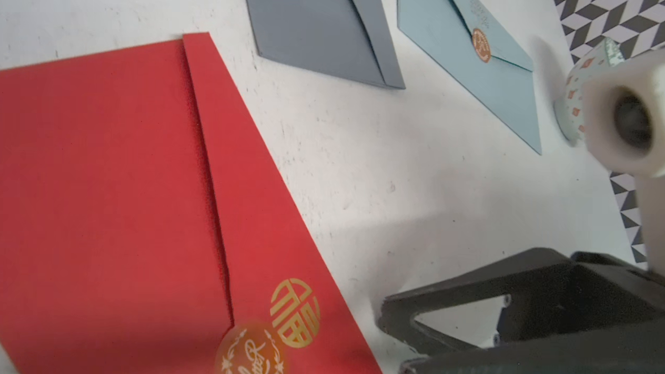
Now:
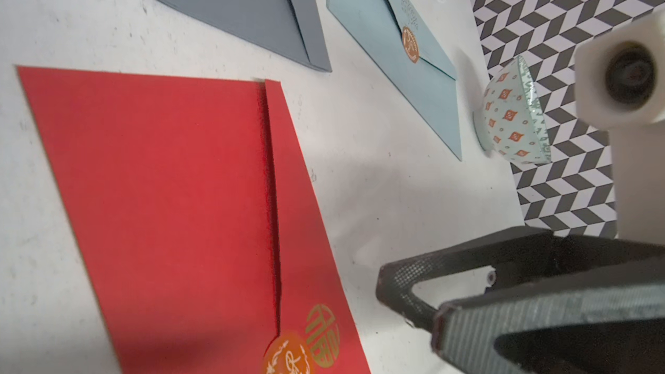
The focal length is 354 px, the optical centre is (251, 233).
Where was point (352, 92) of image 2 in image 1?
[424, 104]
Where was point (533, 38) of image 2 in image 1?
[626, 11]
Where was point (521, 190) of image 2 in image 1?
[615, 177]
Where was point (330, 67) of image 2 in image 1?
[404, 84]
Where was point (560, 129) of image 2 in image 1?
hidden
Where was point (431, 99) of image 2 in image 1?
[505, 95]
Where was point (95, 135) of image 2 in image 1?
[229, 173]
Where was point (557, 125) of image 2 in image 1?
hidden
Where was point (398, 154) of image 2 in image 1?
[472, 156]
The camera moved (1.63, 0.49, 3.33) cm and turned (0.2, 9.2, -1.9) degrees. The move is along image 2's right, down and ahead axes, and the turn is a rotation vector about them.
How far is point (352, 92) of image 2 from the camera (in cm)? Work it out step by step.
Same point in image 1: (424, 104)
Lens distortion: small, but non-square pixels can throw off triangulation
Estimated depth ≈ 22.7 cm
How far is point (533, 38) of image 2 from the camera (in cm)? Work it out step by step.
Same point in image 1: (626, 11)
Lens distortion: small, but non-square pixels can throw off triangulation
Estimated depth ≈ 54.7 cm
